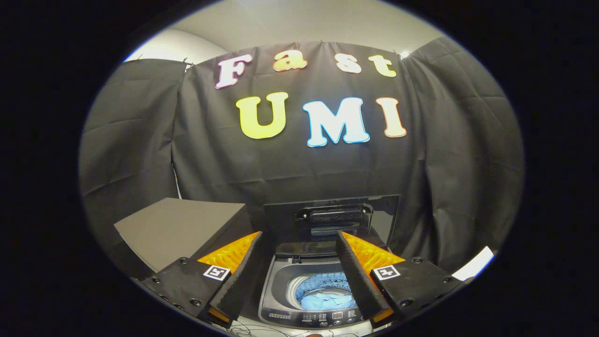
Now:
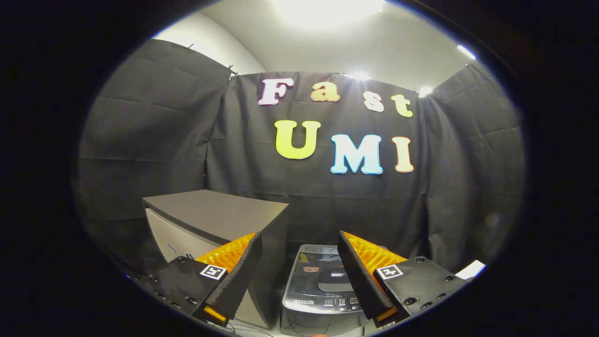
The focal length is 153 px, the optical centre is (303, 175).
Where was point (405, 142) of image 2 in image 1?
[392, 103]
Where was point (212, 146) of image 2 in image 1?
[176, 145]
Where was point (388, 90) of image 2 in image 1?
[364, 52]
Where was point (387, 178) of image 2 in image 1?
[376, 145]
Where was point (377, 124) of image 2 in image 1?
[356, 86]
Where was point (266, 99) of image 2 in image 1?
[224, 81]
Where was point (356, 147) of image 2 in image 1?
[334, 113]
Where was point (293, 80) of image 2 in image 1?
[251, 56]
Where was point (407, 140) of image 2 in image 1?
[394, 101]
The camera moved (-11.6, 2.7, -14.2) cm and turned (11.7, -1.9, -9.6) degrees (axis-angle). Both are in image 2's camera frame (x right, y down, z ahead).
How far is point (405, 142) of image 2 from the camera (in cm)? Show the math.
Same point in image 1: (392, 103)
Lens distortion: too large to triangulate
Depth by eye: about 99.6 cm
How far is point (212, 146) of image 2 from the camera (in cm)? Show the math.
Same point in image 1: (176, 145)
Lens distortion: too large to triangulate
Depth by eye: about 93.1 cm
